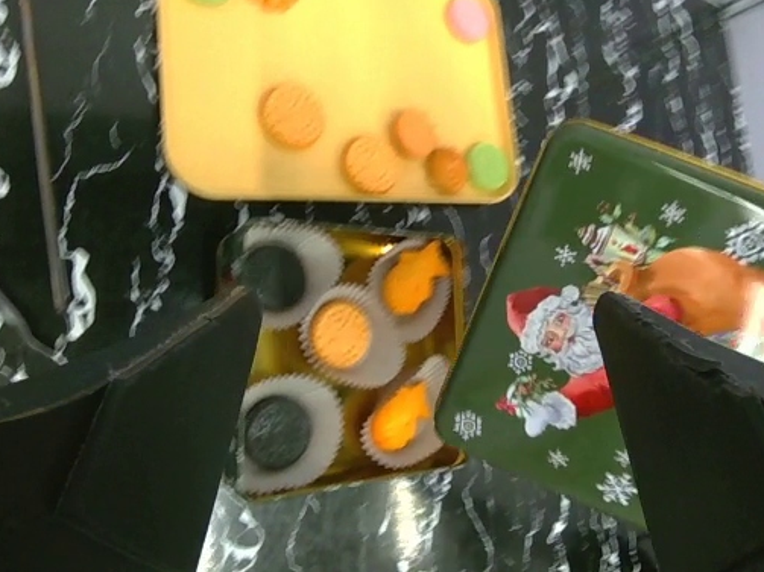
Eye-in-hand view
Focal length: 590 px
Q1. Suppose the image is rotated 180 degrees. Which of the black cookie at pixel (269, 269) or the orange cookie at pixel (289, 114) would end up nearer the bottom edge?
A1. the orange cookie

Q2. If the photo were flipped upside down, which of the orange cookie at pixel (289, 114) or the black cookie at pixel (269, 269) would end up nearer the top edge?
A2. the black cookie

